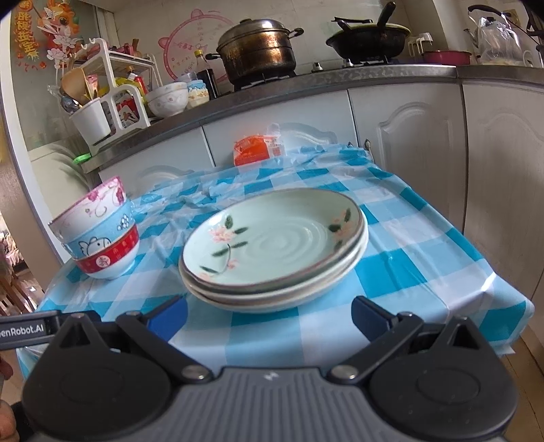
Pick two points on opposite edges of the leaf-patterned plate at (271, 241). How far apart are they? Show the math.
Actual size: about 16.1 cm
Edge pixels: (183, 270), (361, 212)
Apparent size = sqrt((361 - 183)^2 + (270 - 212)^2) = 187 px
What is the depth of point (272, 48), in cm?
64.2
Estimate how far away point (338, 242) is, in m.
0.210
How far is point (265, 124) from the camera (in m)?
0.619
